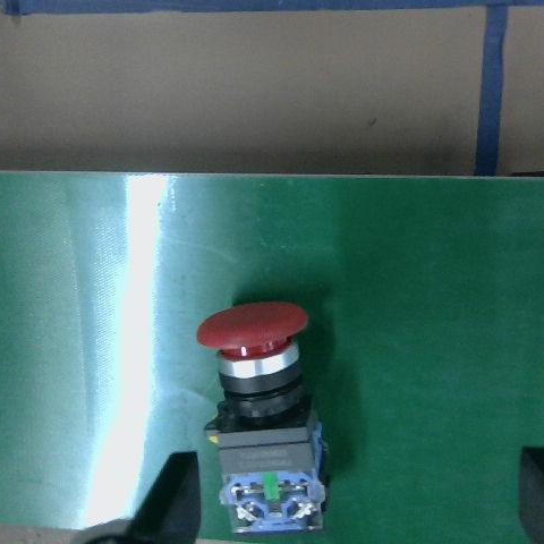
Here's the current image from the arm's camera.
| the red button major axis length | 36 mm. |
